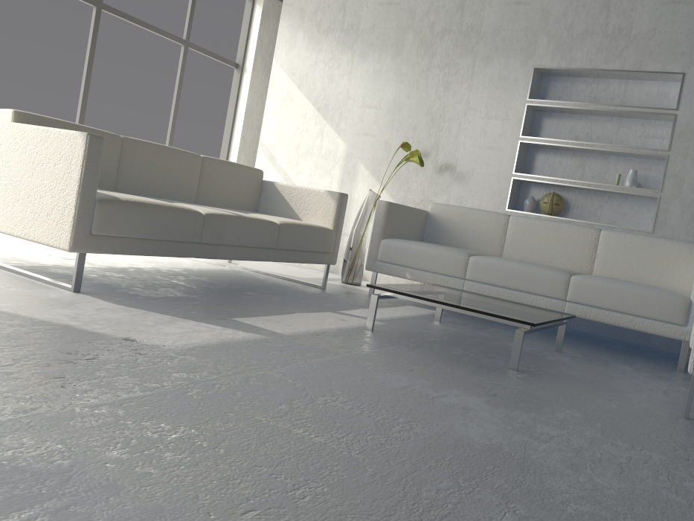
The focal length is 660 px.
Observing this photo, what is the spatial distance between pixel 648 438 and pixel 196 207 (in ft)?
6.98

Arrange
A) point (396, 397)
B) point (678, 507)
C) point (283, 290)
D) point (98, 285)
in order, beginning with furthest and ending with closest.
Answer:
point (283, 290) → point (98, 285) → point (396, 397) → point (678, 507)

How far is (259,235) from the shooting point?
130 inches

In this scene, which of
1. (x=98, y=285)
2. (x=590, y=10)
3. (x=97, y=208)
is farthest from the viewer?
(x=590, y=10)

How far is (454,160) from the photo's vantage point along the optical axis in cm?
467

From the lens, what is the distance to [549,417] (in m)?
1.88

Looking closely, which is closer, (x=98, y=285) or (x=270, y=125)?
(x=98, y=285)

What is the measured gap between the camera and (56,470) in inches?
40.2

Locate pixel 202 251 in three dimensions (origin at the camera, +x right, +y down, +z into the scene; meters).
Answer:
(-0.65, -0.04, 3.01)

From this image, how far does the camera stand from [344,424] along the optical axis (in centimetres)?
149

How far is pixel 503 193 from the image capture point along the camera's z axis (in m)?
4.49

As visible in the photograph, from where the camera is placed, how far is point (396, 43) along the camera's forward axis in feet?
16.2

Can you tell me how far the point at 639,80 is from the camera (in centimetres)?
426

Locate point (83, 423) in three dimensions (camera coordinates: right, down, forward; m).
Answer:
(-0.48, 0.30, 1.23)

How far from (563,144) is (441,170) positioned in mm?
864

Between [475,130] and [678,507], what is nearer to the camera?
[678,507]

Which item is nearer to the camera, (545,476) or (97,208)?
(545,476)

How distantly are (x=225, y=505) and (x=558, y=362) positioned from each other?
2.13m

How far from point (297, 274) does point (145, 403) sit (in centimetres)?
319

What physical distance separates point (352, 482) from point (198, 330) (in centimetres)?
115

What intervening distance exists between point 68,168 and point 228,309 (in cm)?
81

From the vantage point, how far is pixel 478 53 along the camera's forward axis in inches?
181

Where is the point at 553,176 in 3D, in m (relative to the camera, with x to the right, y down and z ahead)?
(1.43, -0.58, 4.53)
